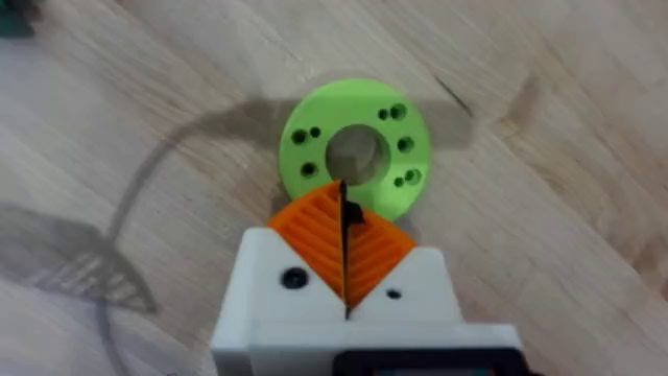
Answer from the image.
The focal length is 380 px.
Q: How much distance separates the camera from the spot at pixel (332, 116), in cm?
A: 20.9
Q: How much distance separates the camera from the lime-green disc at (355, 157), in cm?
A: 23.2
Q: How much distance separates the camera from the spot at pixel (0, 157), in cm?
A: 20.5
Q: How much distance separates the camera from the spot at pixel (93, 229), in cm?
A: 21.7
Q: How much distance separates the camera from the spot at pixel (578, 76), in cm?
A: 25.0
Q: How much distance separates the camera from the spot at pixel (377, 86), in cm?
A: 21.1
